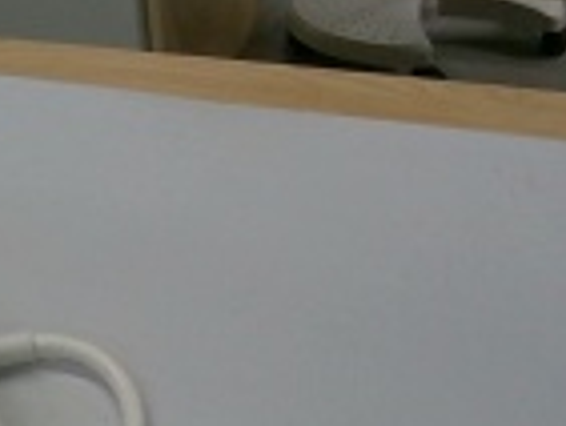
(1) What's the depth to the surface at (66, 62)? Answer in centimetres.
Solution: about 52.8 cm
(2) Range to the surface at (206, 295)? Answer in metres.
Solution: about 0.309 m
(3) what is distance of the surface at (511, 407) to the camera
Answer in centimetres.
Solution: about 26.6 cm
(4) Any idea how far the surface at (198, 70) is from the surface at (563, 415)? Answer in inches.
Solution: about 12.7 in
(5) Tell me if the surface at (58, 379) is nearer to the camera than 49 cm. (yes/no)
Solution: yes
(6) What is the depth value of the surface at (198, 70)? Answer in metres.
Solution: about 0.521 m
